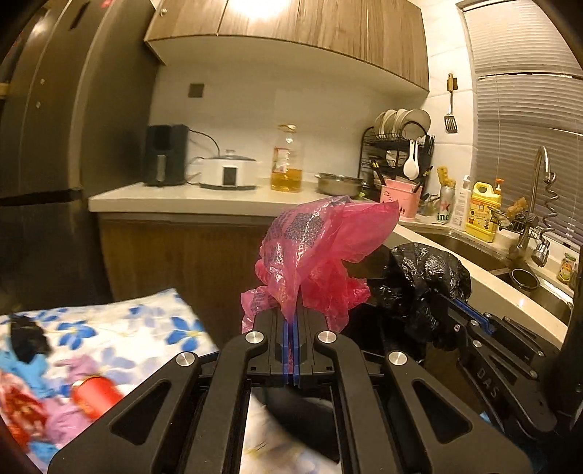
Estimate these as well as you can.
less depth (the flowered cloth located at column 120, row 328 vs the spot at column 132, row 280)	The flowered cloth located at column 120, row 328.
less depth (the spot at column 281, row 76 vs the spot at column 365, row 138)	The spot at column 281, row 76.
less depth (the spot at column 278, row 231 vs the spot at column 219, row 133)	The spot at column 278, row 231.
less depth (the spot at column 406, row 92 vs the spot at column 299, row 302)	The spot at column 299, row 302.
the spot at column 219, row 133 distance from the flowered cloth located at column 120, row 328	110 centimeters.
